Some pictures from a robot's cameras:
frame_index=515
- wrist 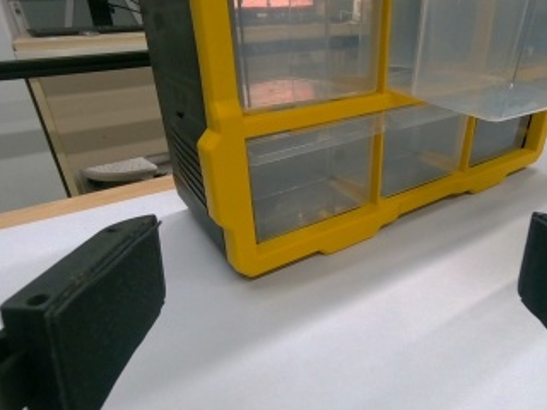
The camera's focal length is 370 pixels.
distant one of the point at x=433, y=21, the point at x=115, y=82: The point at x=115, y=82
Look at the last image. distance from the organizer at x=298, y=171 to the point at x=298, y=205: 0.03 metres
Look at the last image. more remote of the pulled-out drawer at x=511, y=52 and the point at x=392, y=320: The point at x=392, y=320
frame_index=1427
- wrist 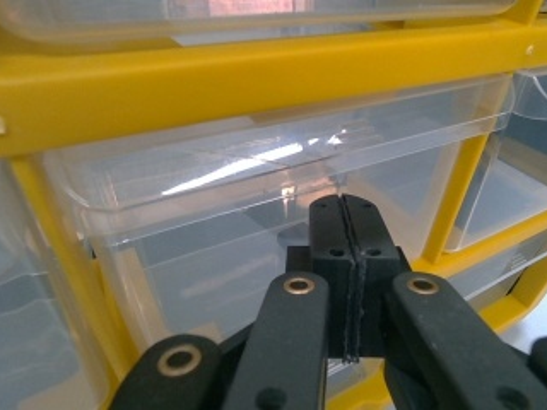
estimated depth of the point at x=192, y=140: 0.08 metres
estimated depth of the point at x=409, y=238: 0.14 metres
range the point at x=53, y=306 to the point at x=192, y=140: 0.05 metres
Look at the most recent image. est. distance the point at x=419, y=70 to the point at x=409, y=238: 0.07 metres
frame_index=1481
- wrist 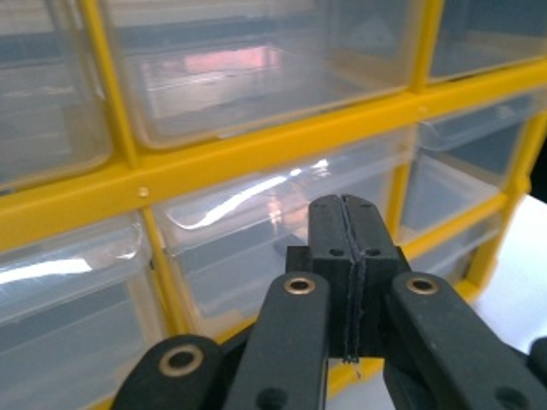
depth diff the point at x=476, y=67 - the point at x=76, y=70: 0.08 metres
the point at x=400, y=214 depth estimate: 0.20 metres
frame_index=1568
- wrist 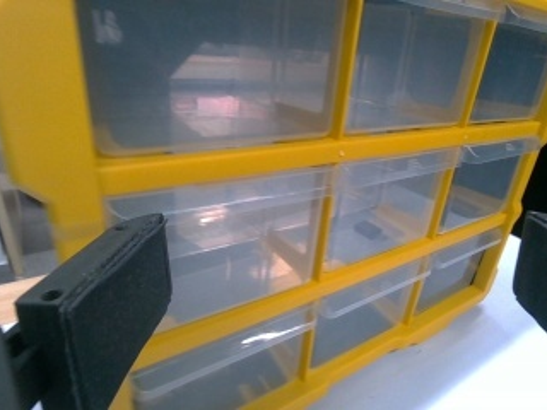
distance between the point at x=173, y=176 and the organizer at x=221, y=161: 0.02 metres
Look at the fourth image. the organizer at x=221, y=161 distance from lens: 0.17 metres
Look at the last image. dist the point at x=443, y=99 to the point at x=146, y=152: 0.20 metres
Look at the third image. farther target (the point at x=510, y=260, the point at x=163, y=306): The point at x=510, y=260
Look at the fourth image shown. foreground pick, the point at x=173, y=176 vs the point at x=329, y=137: The point at x=173, y=176
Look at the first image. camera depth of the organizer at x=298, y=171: 0.27 metres
